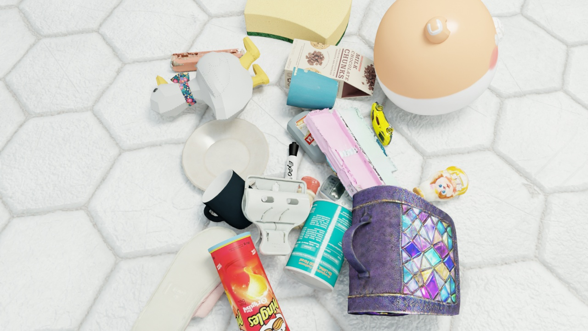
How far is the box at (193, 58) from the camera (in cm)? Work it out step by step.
Edge pixels: (170, 60), (243, 54)
True size ≈ 17.9 cm
Apparent size = sqrt((243 - 170)^2 + (60 - 54)^2) = 73 px
Focal length ≈ 420 px
Distance = focal length * true size / apparent size = 420 * 17.9 / 73 = 103.0 cm
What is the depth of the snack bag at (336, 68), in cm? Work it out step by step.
Edge pixels: (285, 62), (375, 80)
True size ≈ 21.5 cm
Apparent size = sqrt((375 - 285)^2 + (80 - 62)^2) = 92 px
Distance = focal length * true size / apparent size = 420 * 21.5 / 92 = 98.2 cm
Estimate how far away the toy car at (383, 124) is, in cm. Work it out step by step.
Edge pixels: (371, 105), (389, 143)
True size ≈ 9.4 cm
Apparent size = sqrt((389 - 371)^2 + (143 - 105)^2) = 42 px
Distance = focal length * true size / apparent size = 420 * 9.4 / 42 = 94.0 cm
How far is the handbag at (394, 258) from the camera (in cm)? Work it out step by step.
Edge pixels: (397, 186), (397, 316)
True size ≈ 22.3 cm
Apparent size = 316 - 186 = 130 px
Distance = focal length * true size / apparent size = 420 * 22.3 / 130 = 72.0 cm
